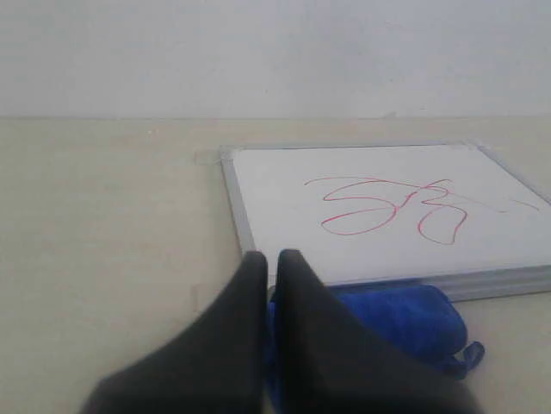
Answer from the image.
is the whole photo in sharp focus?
no, the dark gripper fingers up close are blurry and the picture looks a bit soft overall.

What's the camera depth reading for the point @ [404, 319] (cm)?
30.4

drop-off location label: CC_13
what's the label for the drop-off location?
the drop-off location label is CC_13.

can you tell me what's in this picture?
a white board with red squiggly marks lies on a pale wooden-looking surface, with a dark blue object beside it and dark gripper fingers in front.

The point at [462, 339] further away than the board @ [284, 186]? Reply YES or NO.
NO

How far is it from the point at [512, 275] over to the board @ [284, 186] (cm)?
24.9

